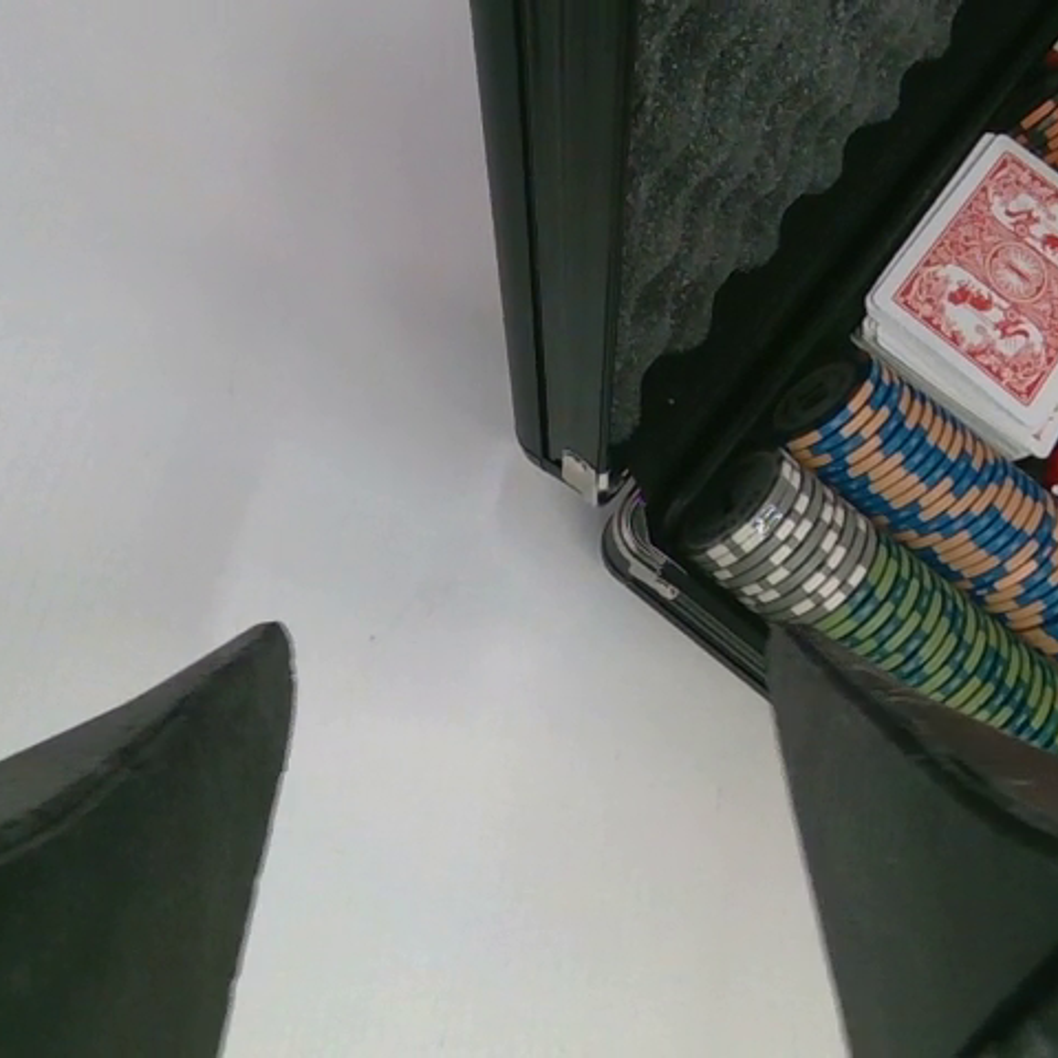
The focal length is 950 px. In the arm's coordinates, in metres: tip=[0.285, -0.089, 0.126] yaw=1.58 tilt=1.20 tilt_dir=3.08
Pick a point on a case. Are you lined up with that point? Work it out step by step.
Case: at (785, 115)
Where the gripper would land if lowered vertically: (460, 727)
Error right in the image ≈ 0.069 m
Error up in the image ≈ 0.137 m
Image right, in the arm's axes = (cos(yaw), sin(yaw)) = (cos(1.58), sin(1.58)) = (-0.009, 1.000)
Image up, in the arm's axes = (-sin(yaw), cos(yaw)) = (-1.000, -0.009)
Move = error right × image right + error up × image up = 0.069 × (-0.009, 1.000) + 0.137 × (-1.000, -0.009) = (-0.138, 0.068) m
Goal = tip + move = (0.285, -0.089) + (-0.138, 0.068) = (0.147, -0.021) m
Length of the move = √((-0.138)² + 0.068²) = 0.154 m
Lined up (within 0.02 m)? 0.154 ≥ 0.02, so no
